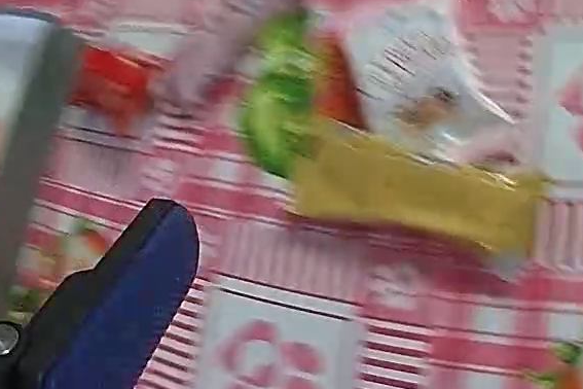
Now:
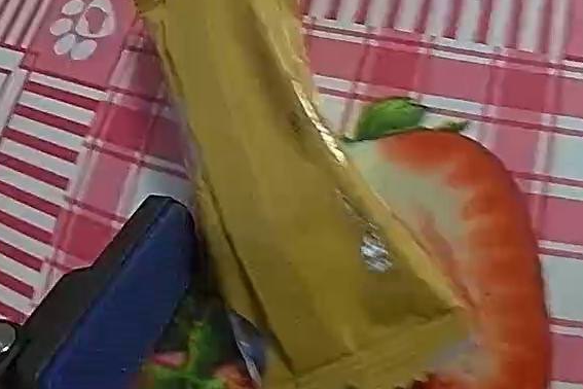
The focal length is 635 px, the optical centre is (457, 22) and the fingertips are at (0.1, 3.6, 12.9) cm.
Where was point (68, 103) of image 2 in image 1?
[404, 338]
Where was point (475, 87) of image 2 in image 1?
out of view
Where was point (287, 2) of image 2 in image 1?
[538, 257]
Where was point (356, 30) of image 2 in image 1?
out of view
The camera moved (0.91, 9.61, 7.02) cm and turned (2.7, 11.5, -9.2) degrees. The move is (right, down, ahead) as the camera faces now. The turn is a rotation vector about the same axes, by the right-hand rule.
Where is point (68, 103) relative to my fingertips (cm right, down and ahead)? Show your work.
Match in image 1: (404, 338)
Lens distortion: too large to triangulate
Depth ≈ 12.1 cm
Right of the camera ≈ -8.6 cm
Down from the camera ≈ 1.8 cm
From the fingertips = (right, down, depth) − fingertips = (-8.6, 1.8, 12.1) − (0.1, 3.6, 12.9) = (-8.7, -1.8, -0.8) cm
If I closed now, would that point be between the fingertips? no
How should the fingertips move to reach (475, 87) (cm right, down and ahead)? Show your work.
Match in image 1: out of view, so can't triangulate
Depth ≈ 12.5 cm
Right of the camera = (x − centre x) × depth / focal length = (475 − 457) × 12.5 / 635 = 0.4 cm
Down from the camera = (y − centre y) × depth / focal length = (87 − 22) × 12.5 / 635 = 1.3 cm
From the fingertips = (right, down, depth) − fingertips = (0.4, 1.3, 12.5) − (0.1, 3.6, 12.9) = (0.3, -2.3, -0.4) cm
If I closed now, would that point be between the fingertips? no
